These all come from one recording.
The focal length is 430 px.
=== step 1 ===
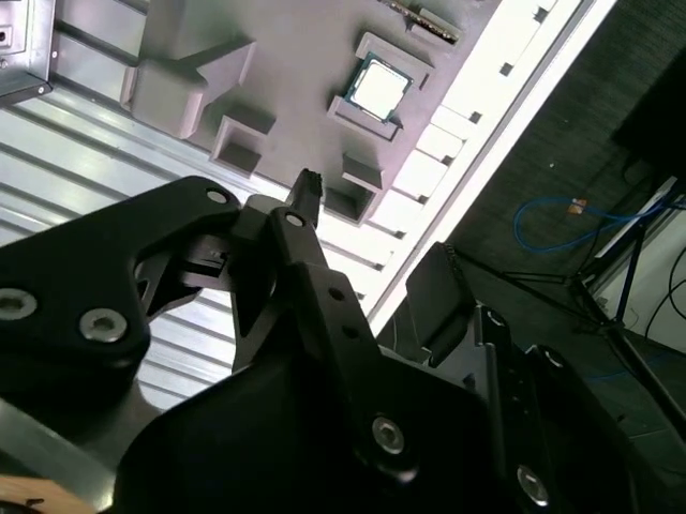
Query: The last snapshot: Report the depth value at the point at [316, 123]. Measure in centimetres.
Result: 33.5
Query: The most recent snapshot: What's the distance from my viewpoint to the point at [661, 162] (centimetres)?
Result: 118.2
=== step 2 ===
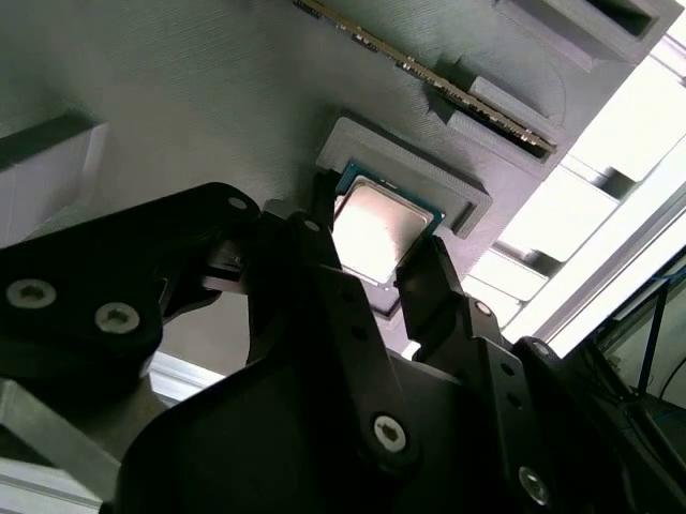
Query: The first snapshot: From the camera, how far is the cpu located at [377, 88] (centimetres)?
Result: 30.6
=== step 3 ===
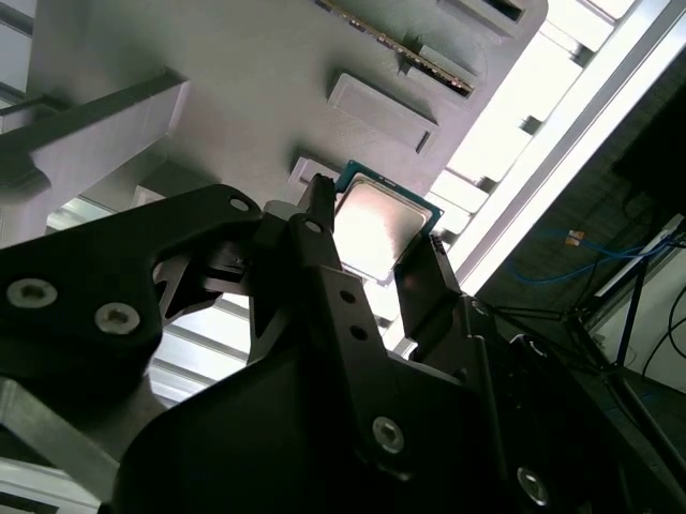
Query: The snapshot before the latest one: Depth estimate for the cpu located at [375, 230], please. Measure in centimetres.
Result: 14.5
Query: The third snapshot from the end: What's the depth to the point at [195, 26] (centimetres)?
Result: 30.2
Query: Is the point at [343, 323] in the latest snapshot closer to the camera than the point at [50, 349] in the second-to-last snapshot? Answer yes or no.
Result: no
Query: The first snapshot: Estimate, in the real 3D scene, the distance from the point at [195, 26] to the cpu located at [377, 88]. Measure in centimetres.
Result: 13.8
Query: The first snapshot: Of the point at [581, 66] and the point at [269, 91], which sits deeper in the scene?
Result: point at [581, 66]
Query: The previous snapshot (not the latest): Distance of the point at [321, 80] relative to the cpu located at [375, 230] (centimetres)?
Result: 5.1
